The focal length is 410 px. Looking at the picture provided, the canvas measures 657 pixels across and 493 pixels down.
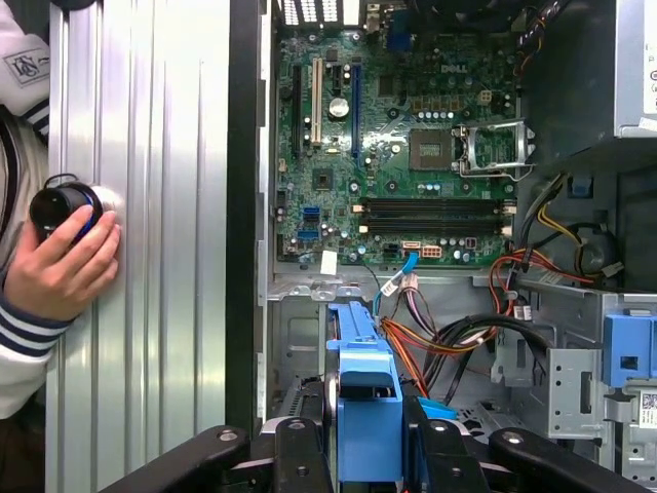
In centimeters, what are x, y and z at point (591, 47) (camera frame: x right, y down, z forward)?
(19.3, -14.9, 29.5)

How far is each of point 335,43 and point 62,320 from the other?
40.9 cm

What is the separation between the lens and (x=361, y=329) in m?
0.185

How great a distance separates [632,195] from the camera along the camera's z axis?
15.41 inches

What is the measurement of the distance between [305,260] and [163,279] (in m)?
0.161

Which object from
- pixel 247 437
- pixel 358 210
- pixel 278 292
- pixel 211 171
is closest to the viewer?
pixel 247 437

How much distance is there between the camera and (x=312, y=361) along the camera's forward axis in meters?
0.435

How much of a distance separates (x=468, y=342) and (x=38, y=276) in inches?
16.34

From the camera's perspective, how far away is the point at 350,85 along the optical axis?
1.366 feet

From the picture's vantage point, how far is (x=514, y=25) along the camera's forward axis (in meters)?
0.384

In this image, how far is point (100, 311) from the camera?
0.447 meters

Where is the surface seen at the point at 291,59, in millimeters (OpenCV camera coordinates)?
(-39, -199, 419)

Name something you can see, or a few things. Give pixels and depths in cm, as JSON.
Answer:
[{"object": "ribbed silver metal table", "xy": [154, 204], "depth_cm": 44.7}, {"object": "navy-and-white striped sleeve", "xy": [22, 340], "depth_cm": 41.5}, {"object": "disk", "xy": [369, 410], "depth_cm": 13.1}, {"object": "green motherboard", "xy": [411, 154], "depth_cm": 41.2}]

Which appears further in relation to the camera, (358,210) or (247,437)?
(358,210)

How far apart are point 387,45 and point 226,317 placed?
12.60 inches

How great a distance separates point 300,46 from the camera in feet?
1.373

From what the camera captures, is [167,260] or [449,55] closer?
[449,55]

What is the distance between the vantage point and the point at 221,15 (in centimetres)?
44.2
